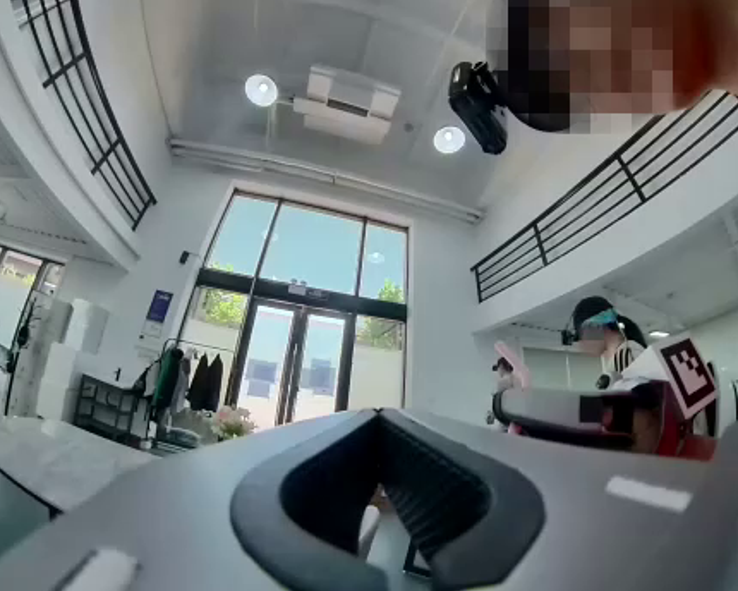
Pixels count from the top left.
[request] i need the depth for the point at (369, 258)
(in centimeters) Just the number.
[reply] 464
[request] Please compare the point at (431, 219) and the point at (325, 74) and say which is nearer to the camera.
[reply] point at (325, 74)
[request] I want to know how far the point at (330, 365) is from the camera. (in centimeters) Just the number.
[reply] 379
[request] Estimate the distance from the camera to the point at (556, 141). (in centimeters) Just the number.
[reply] 316
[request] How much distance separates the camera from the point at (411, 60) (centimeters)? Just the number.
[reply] 322
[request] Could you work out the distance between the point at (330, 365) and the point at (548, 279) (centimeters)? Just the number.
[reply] 334
